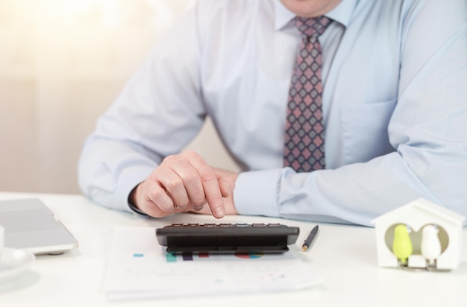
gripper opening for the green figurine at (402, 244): 2 cm
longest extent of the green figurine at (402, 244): 4 cm
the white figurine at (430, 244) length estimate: 5 cm
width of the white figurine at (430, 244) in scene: 2 cm
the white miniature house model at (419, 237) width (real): 9 cm
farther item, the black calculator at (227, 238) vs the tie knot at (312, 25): The tie knot
